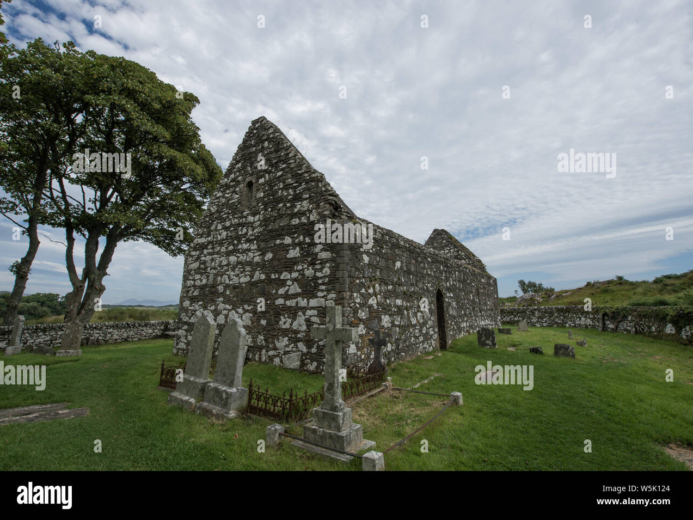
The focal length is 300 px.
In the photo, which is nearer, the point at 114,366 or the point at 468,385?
the point at 468,385

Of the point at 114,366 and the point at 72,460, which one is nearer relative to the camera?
the point at 72,460

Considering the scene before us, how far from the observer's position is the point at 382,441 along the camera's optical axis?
483cm

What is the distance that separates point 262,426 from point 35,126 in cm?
1936

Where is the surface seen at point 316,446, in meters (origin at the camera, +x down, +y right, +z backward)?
(2.81, -0.45, -4.49)

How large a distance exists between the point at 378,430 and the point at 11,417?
7336 mm

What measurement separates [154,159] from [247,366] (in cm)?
1489

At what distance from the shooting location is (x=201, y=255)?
12.3 meters

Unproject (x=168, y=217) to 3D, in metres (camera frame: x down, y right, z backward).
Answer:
(-2.78, -11.67, -19.44)

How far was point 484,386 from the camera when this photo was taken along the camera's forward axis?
8.13 m

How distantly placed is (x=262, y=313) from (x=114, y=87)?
14597 mm

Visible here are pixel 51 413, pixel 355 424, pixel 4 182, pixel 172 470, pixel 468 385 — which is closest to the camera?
pixel 172 470

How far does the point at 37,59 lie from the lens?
45.4 feet

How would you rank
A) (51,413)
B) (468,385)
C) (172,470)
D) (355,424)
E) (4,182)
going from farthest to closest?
(4,182)
(468,385)
(51,413)
(355,424)
(172,470)

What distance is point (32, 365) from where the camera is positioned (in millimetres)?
10826

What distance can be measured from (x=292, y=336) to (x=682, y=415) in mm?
8795

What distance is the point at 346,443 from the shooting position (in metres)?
4.36

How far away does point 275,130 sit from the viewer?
36.3 feet

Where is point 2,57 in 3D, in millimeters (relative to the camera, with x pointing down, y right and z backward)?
(-5338, -9071, -7777)

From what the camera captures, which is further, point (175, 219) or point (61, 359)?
point (175, 219)

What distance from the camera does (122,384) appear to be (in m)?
8.38

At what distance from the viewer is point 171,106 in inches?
681
